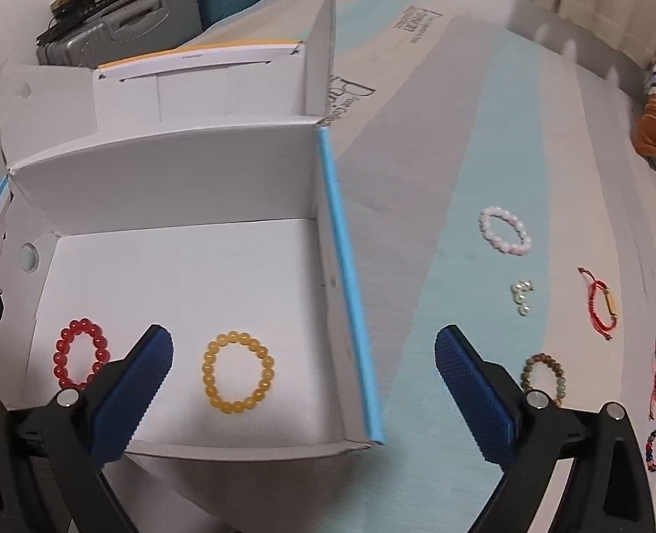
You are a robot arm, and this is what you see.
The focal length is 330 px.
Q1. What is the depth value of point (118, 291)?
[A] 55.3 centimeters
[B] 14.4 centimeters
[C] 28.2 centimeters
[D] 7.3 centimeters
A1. C

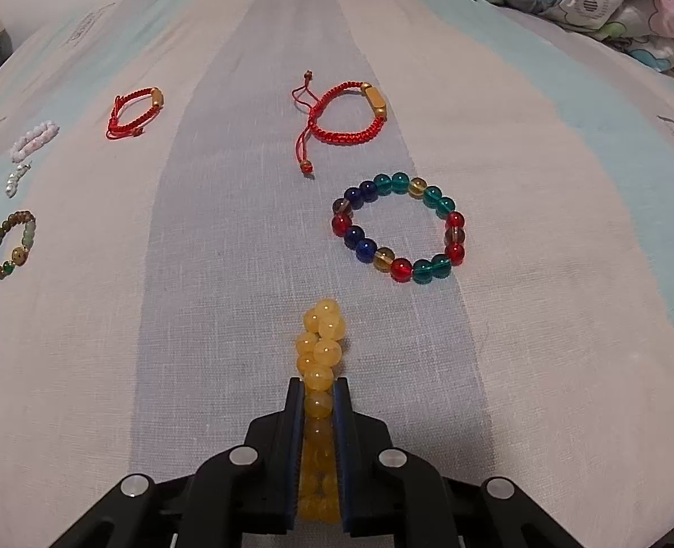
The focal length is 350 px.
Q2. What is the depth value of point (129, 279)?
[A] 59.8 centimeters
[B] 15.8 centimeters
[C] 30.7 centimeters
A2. B

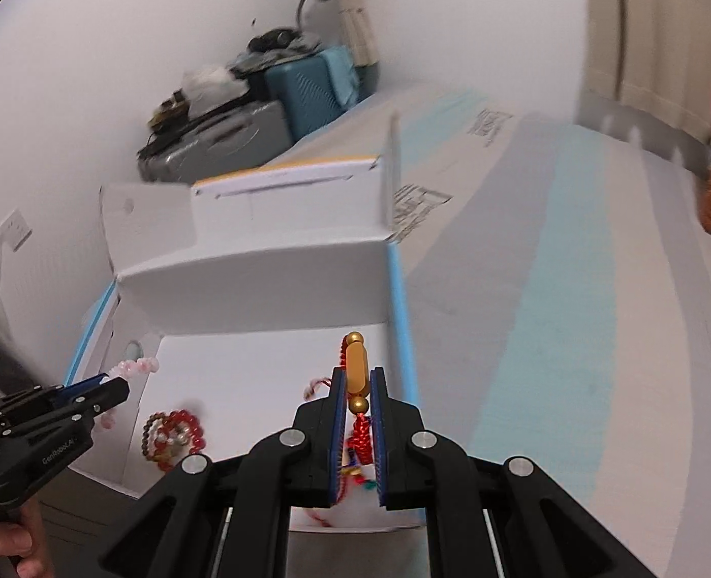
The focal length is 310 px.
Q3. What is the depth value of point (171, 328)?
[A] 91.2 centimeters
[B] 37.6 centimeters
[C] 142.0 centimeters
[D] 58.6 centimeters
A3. B

